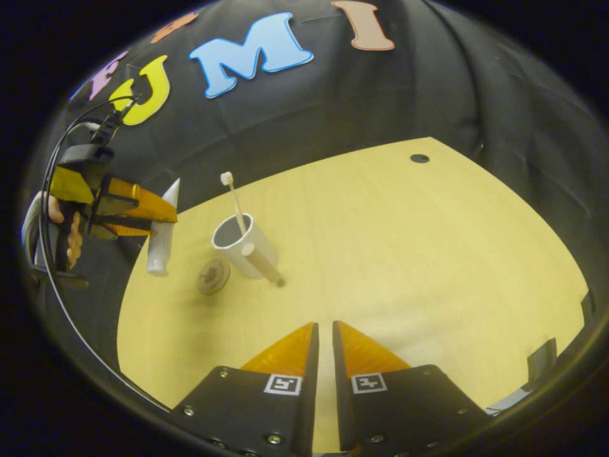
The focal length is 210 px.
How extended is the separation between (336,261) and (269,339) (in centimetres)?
17.4

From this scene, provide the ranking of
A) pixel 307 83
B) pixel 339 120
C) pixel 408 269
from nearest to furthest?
pixel 408 269 < pixel 307 83 < pixel 339 120

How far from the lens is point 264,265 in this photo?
0.27 meters

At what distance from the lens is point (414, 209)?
33.8 cm

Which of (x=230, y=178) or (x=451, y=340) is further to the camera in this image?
(x=230, y=178)

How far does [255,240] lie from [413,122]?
0.66 m

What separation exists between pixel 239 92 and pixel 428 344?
0.77 m

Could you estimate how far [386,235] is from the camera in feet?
1.05

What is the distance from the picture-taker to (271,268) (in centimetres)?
28.2

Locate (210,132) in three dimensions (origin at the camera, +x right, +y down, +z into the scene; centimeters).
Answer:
(-32.0, -36.0, 55.5)

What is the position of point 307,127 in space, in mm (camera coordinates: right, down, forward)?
(3, -351, 551)

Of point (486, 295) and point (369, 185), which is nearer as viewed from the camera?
point (486, 295)

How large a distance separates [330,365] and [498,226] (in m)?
0.38

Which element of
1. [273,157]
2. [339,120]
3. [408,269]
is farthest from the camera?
[273,157]

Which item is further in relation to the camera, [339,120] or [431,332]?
[339,120]

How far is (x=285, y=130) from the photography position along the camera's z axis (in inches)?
21.97

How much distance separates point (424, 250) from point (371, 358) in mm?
245

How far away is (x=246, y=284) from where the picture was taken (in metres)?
0.34

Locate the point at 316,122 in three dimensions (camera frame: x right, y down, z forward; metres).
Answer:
(0.027, -0.365, 0.541)

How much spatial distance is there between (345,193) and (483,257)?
319mm

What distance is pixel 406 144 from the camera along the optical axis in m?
0.54

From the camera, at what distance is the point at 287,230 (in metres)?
0.41

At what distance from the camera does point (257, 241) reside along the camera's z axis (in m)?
0.31
